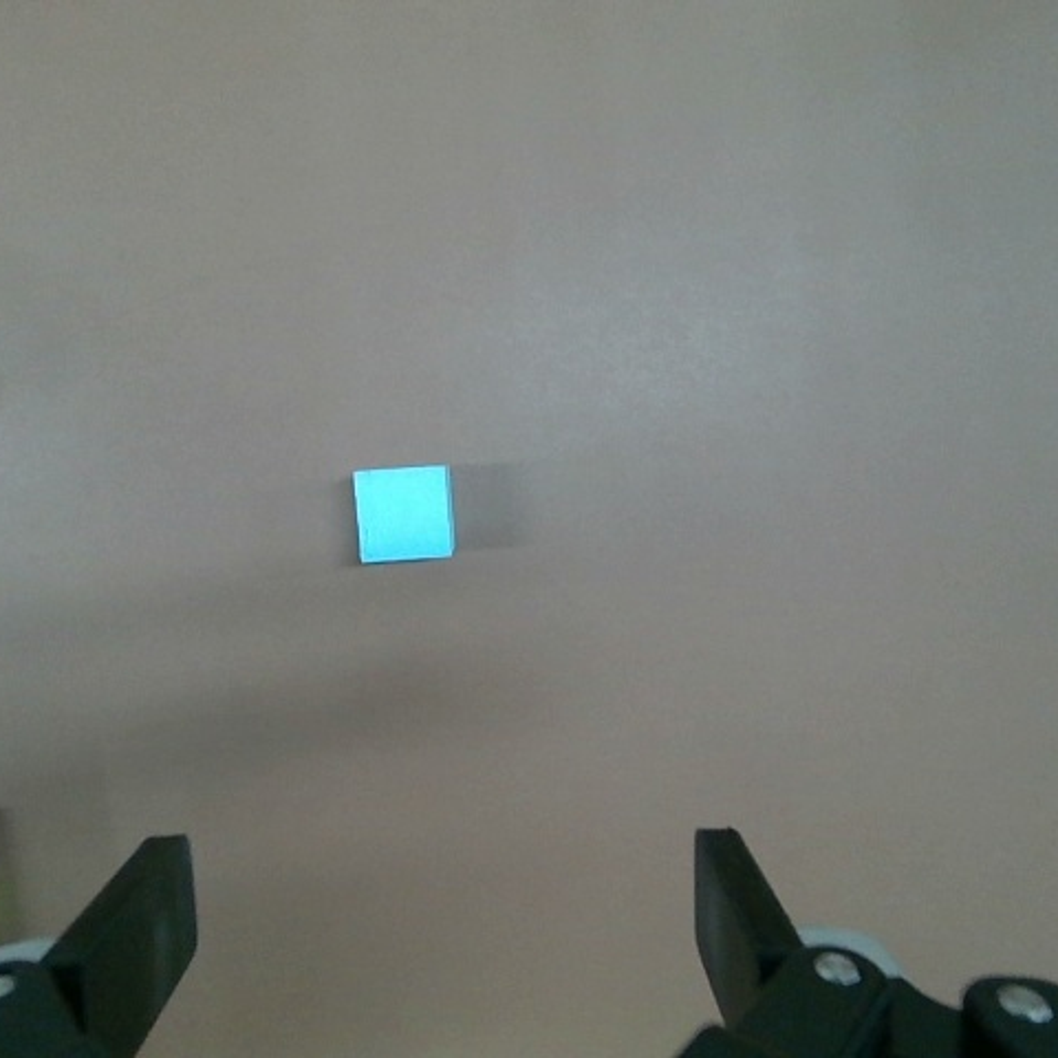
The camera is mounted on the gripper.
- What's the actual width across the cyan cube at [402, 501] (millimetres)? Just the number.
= 59
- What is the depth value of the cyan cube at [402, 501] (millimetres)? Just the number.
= 547
